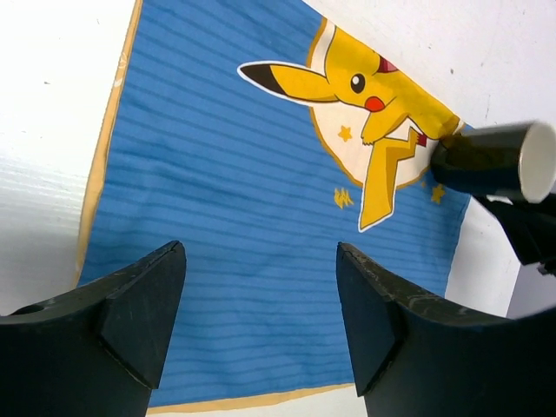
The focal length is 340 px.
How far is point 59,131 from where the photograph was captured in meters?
0.216

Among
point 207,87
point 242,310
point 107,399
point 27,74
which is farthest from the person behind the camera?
point 242,310

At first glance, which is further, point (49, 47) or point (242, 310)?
point (242, 310)

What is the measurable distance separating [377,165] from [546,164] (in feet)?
0.620

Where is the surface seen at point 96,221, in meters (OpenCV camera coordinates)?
(-0.121, 0.006, 0.234)

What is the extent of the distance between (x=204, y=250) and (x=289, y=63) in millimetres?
177

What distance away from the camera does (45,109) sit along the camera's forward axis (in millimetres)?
211

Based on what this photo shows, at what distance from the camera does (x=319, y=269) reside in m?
0.359

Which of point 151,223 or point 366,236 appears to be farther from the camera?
point 366,236

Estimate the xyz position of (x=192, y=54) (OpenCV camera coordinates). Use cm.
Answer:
(-5.9, -11.7, 25.1)

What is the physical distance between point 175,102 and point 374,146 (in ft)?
0.725

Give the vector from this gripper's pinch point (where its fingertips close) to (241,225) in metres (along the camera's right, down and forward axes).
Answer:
(-0.021, -0.005, 0.149)

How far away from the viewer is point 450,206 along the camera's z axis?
0.476 metres

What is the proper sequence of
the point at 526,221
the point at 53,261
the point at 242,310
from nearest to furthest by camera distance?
the point at 53,261 < the point at 242,310 < the point at 526,221

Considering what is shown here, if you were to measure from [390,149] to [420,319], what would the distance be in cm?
35.2

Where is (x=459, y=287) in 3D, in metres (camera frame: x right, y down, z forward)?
(0.295, 0.118, 0.532)

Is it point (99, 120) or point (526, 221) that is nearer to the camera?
point (99, 120)

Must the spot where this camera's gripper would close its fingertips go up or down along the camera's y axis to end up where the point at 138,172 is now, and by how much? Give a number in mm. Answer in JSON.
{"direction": "up", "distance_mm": 45}

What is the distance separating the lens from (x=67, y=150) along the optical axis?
8.68 inches

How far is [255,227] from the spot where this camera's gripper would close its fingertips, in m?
0.157

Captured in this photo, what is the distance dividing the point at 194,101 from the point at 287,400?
320mm

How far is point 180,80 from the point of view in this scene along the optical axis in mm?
250

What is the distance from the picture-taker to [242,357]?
321mm

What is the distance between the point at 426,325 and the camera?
63 millimetres

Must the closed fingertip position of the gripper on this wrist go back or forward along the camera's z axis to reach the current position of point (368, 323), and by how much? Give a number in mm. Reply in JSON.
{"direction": "back", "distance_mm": 52}

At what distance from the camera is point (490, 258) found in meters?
0.576

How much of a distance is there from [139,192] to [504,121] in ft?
1.810
